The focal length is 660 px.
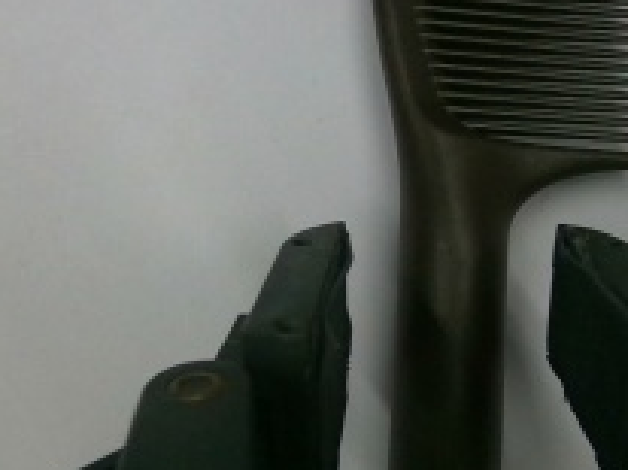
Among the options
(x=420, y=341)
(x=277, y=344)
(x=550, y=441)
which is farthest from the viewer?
(x=550, y=441)

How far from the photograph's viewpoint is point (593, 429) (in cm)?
7.7

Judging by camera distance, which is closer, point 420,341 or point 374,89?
point 420,341

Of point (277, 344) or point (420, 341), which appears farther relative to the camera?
point (420, 341)

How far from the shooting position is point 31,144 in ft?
0.44

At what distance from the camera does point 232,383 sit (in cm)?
7.1

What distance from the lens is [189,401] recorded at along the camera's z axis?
0.07 meters

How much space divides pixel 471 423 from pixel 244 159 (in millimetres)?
66

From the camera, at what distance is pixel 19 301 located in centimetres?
13.2

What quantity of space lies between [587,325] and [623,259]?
0.01m

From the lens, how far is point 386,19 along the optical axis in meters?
0.10

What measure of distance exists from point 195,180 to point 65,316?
1.40 inches

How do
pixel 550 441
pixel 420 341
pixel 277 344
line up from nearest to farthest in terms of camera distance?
pixel 277 344 < pixel 420 341 < pixel 550 441

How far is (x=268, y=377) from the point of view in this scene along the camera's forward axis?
0.07 m

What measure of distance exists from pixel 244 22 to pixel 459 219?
6.5cm

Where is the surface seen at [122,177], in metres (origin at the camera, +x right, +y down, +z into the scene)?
(-0.036, -0.011, 0.132)

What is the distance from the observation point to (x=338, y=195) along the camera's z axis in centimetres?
12.6

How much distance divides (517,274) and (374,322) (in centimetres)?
2.8

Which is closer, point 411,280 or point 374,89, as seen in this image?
point 411,280

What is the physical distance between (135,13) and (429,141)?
2.80 inches

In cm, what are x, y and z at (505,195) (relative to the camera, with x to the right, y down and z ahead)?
(2.8, -0.6, 9.4)

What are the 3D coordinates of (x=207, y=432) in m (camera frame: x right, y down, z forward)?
(-0.010, 0.019, 0.063)

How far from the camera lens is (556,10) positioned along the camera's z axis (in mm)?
98
